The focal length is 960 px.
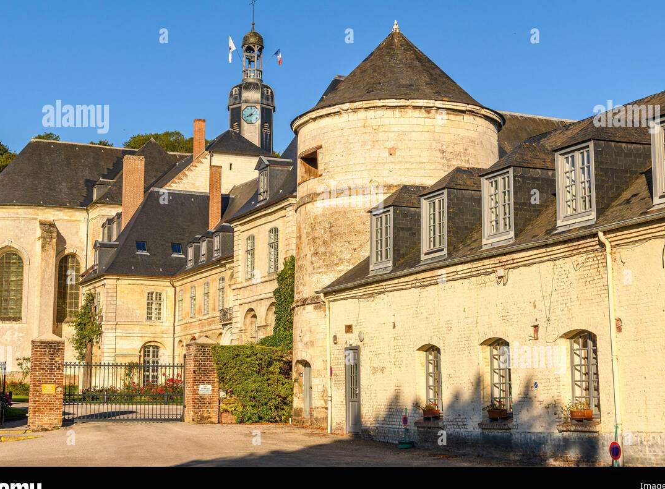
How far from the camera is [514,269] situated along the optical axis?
18.2m

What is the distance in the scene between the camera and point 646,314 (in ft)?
49.2

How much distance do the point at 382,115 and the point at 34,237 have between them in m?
44.0

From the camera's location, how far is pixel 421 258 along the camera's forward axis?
71.4ft

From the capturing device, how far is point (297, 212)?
2846cm

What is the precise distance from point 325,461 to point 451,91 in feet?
43.7

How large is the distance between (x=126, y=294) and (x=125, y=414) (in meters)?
21.3

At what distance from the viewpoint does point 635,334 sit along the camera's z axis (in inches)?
598

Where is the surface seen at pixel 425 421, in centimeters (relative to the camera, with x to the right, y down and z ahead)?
(203, 388, 2117)

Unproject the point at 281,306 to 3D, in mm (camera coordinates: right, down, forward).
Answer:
(-1822, 2196, 34337)

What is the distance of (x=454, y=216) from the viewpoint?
2107 centimetres

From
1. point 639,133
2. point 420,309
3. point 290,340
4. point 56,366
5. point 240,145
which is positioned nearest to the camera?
point 639,133

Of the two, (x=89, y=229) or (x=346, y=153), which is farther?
(x=89, y=229)

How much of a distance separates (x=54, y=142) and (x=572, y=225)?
59.6 metres

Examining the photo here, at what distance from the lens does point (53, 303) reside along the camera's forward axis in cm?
6406

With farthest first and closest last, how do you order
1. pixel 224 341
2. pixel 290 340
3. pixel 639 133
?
pixel 224 341 → pixel 290 340 → pixel 639 133

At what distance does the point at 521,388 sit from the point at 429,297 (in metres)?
3.80

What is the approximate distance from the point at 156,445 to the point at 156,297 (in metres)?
35.9

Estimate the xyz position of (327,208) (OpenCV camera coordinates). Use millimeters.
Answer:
(-137, -999, 26821)

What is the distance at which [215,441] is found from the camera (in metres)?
22.3

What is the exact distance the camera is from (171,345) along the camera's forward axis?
5633cm

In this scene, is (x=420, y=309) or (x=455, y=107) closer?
(x=420, y=309)

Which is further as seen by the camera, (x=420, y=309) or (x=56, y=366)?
(x=56, y=366)
